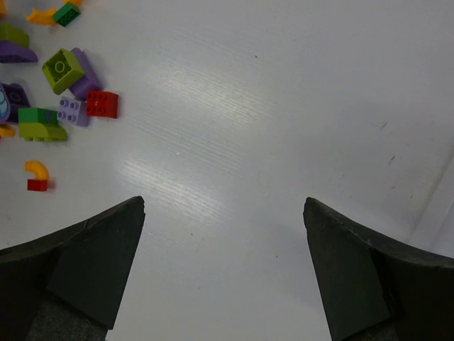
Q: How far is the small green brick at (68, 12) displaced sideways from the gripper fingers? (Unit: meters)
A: left: 0.210 m
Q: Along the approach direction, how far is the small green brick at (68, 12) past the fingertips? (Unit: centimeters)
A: roughly 30.2 cm
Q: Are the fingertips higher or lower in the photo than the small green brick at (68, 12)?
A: lower
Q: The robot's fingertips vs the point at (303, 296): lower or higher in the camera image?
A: higher
